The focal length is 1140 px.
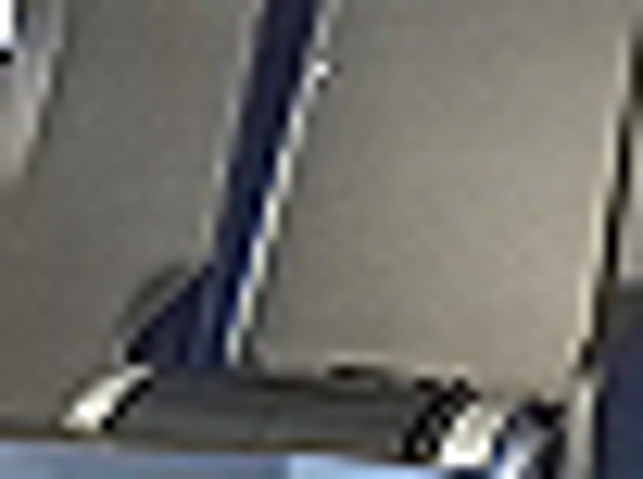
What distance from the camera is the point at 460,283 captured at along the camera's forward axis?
504 millimetres

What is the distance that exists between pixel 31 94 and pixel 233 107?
4.98 inches

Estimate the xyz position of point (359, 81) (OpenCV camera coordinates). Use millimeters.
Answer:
(20, -78, 579)

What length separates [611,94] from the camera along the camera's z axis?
19.86 inches

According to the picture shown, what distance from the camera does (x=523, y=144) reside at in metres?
0.518

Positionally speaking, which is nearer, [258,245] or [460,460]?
[460,460]

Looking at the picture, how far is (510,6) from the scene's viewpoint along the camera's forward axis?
0.559 metres

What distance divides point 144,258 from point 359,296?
0.105 meters

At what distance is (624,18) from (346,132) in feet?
0.470

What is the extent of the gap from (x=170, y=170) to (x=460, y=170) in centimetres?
14.1

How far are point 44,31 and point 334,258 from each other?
8.28 inches

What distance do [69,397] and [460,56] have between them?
0.813 feet

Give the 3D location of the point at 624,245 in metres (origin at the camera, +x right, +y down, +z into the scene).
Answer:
(0.118, 0.002, 0.435)

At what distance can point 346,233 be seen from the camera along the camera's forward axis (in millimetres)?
546

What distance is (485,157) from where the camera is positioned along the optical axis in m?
0.526

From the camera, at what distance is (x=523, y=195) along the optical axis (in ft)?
1.661

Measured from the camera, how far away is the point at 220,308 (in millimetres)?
545

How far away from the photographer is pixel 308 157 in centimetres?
57.4

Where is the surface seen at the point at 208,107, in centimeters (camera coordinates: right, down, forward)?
(-5.3, -6.3, 56.9)

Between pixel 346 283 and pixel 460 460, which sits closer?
pixel 460 460
